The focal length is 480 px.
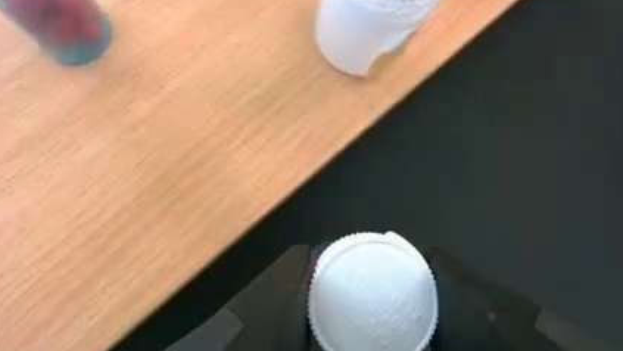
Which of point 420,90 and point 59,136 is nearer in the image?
point 59,136

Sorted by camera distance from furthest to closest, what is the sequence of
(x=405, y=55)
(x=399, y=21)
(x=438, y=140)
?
(x=438, y=140)
(x=405, y=55)
(x=399, y=21)

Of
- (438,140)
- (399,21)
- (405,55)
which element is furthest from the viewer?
(438,140)

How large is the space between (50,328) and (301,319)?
0.301 ft

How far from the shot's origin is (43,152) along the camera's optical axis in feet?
0.470

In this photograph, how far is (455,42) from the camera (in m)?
0.165

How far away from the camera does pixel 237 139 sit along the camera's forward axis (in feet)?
0.494

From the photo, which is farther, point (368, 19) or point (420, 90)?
point (420, 90)

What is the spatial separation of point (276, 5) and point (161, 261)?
90mm

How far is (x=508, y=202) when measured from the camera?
0.205 meters

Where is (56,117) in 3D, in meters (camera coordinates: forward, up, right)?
(0.145, 0.017, -0.076)

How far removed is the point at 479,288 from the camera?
0.081 metres

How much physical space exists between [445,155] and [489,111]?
0.030 meters

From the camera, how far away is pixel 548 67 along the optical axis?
21.7 centimetres

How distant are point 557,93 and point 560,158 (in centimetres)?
3.0

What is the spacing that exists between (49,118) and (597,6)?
0.787 ft

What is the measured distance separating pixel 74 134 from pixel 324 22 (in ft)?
0.271

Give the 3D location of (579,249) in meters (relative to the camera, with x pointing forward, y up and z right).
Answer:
(0.205, -0.033, 0.118)

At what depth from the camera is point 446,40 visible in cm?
16.5

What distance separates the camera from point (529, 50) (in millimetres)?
217

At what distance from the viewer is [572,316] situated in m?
0.199

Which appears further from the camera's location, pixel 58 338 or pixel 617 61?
pixel 617 61

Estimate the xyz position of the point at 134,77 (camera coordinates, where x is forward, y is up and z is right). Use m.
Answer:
(0.150, 0.030, -0.055)
